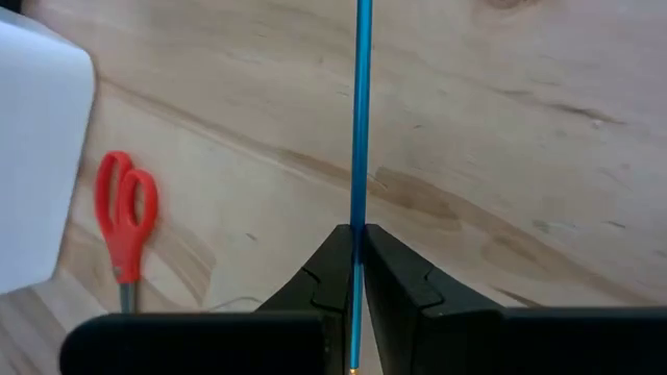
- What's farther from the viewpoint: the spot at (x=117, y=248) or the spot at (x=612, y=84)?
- The spot at (x=117, y=248)
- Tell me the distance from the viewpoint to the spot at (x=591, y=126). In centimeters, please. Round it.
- Roughly 9 centimeters
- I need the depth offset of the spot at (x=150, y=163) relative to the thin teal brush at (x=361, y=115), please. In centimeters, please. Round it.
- Roughly 9 centimeters
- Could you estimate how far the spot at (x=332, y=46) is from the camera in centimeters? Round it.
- Roughly 13 centimeters
